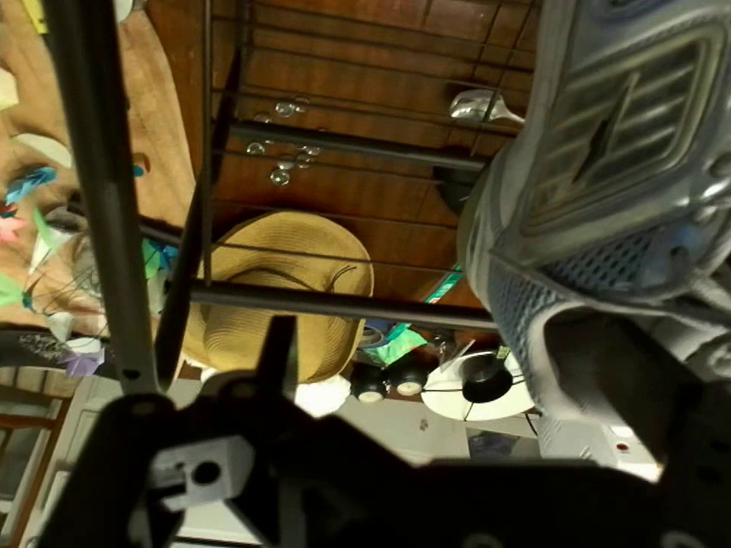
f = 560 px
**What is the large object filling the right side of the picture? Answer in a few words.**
a grey and blue sports shoe

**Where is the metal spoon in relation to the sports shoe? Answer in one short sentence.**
The spoon is to the left of the shoe's upper part.

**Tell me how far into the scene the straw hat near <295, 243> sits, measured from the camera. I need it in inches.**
~26.8 inches

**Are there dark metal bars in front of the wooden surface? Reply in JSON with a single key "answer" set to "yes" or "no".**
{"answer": "yes"}

